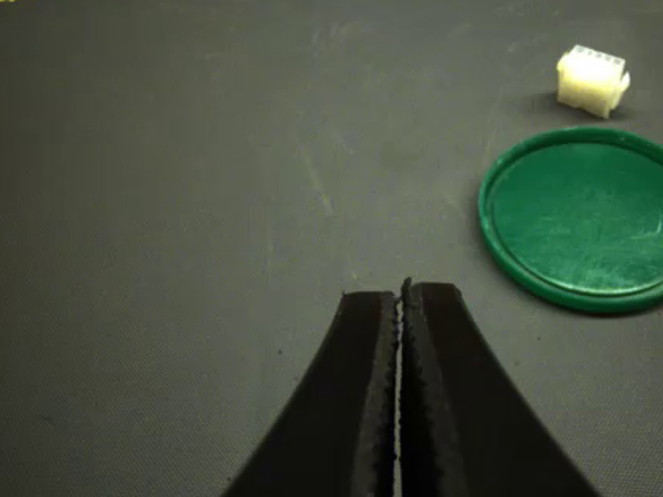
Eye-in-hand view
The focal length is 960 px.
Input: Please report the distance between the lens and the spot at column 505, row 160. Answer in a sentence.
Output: The z-distance from the camera to the spot at column 505, row 160 is 0.351 metres.
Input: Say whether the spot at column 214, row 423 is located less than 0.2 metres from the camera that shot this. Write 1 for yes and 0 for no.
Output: 0
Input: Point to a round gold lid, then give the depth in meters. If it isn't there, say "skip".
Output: skip
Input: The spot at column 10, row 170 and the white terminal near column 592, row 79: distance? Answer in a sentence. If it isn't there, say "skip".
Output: A string stretched from the spot at column 10, row 170 to the white terminal near column 592, row 79 would measure 0.232 metres.
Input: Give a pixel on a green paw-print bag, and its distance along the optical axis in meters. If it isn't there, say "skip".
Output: skip
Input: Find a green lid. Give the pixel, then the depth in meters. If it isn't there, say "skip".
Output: column 598, row 216, 0.329 metres
